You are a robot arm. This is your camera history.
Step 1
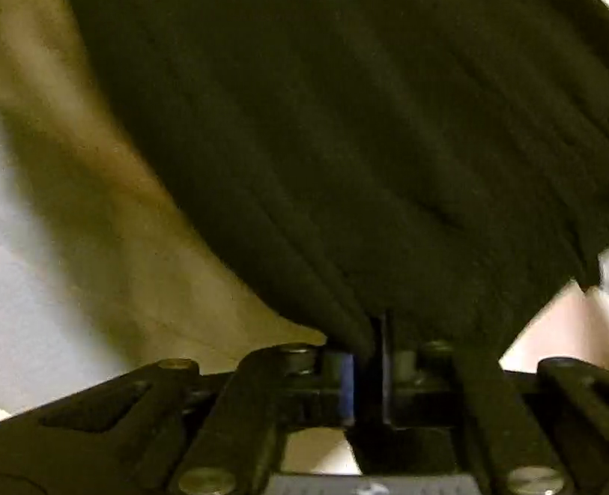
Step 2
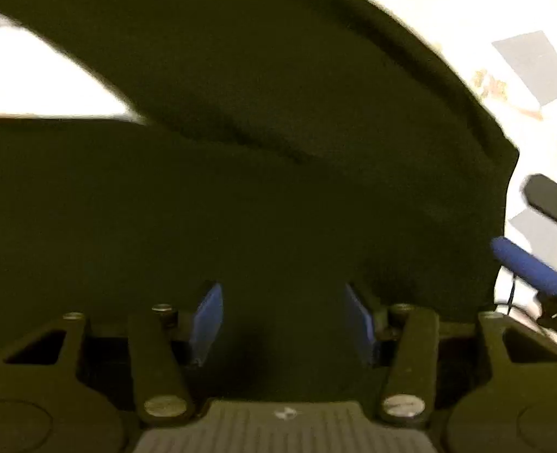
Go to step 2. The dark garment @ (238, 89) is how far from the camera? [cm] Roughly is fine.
31 cm.
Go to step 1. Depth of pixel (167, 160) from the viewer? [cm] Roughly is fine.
Approximately 21 cm.
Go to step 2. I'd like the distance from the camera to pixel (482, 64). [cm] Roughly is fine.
47 cm.
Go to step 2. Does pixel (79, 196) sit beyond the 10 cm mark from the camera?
Yes
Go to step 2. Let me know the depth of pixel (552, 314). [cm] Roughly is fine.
Its depth is about 20 cm.
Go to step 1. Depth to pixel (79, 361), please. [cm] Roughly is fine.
Roughly 19 cm.
